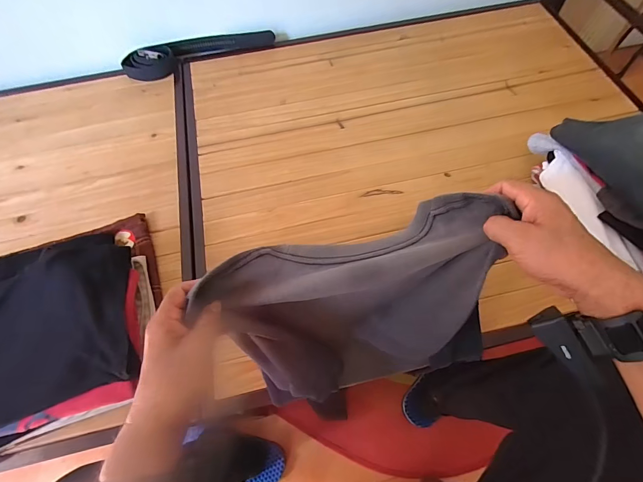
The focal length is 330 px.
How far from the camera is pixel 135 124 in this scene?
724 mm

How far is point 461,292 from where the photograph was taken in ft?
1.236

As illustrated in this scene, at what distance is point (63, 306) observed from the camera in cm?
44.0

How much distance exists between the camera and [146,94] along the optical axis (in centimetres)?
76.2

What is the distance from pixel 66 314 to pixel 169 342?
22.7 cm

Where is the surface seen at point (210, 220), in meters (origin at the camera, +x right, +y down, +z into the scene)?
(-0.199, -0.037, 0.601)

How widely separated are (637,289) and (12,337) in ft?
2.198

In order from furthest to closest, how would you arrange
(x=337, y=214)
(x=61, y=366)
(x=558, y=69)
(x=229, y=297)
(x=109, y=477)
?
(x=558, y=69) → (x=337, y=214) → (x=61, y=366) → (x=229, y=297) → (x=109, y=477)

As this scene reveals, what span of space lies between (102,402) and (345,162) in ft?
1.805

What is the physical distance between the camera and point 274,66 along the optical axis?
80.2 centimetres

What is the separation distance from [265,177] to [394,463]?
2.254ft

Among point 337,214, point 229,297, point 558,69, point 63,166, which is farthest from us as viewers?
point 558,69

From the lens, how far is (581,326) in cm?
29.1

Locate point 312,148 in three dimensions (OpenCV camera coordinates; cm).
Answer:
(-1.7, -18.8, 67.6)

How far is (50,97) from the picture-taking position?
782mm

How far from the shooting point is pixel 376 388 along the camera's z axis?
33.72 inches

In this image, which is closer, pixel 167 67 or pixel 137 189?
pixel 137 189

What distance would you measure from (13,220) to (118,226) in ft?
0.686

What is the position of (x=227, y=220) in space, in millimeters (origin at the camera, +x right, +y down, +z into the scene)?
(-170, -36, 599)

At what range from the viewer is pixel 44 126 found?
2.438 ft

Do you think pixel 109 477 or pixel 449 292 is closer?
pixel 109 477

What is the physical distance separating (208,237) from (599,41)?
146.4cm

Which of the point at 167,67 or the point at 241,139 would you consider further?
the point at 167,67
